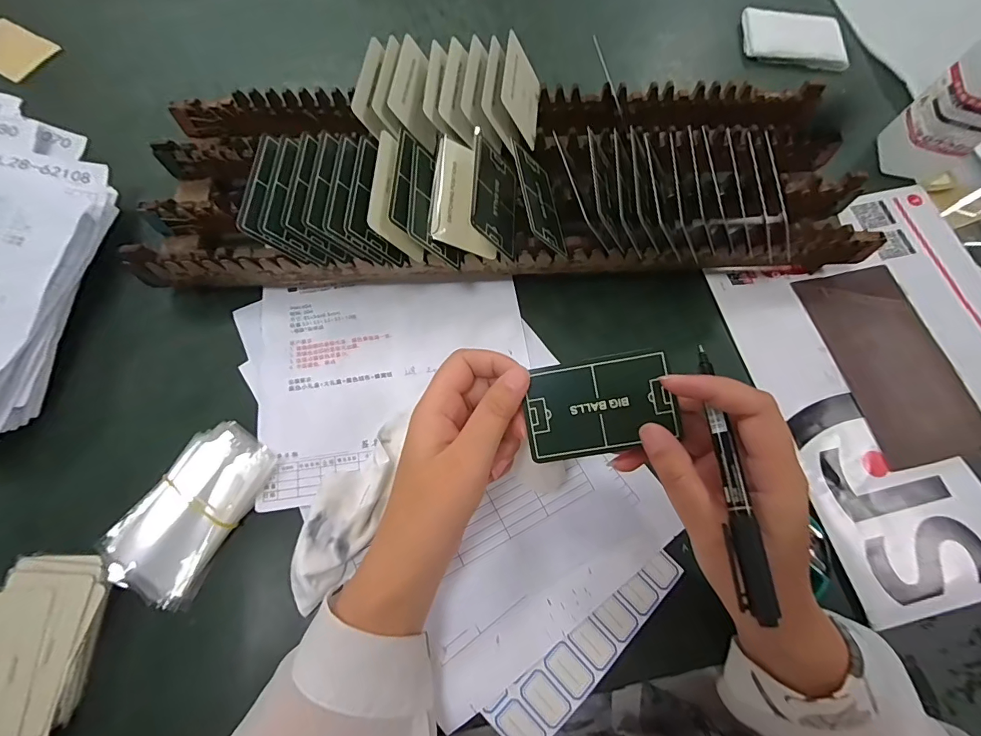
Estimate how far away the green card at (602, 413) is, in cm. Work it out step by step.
Edges: (526, 424), (676, 399)
True span ≈ 8.6 cm
Span in the image = √((676 − 526)² + (424 − 399)²) = 152 px
Focal length ≈ 430 px
Depth = focal length × true span / span in the image = 430 × 8.6 / 152 = 24.3 cm
